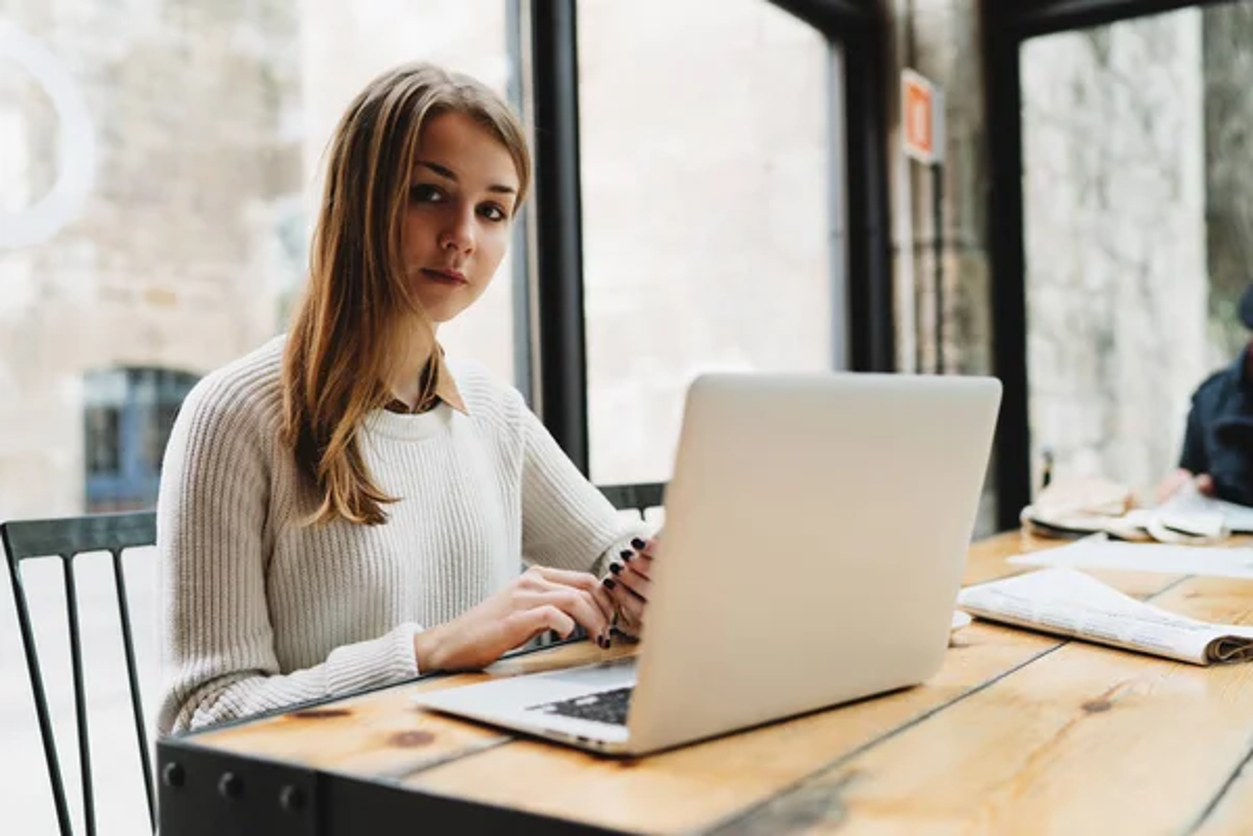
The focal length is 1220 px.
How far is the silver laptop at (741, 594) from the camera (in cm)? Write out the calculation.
Endpoints: (420, 704), (997, 382)
True size ≈ 44.1 cm
Apparent size = √((997 − 420)² + (704 − 382)²) = 661 px
Distance from the camera = focal length × true size ÷ apparent size = 1220 × 44.1 ÷ 661 = 81.4 cm
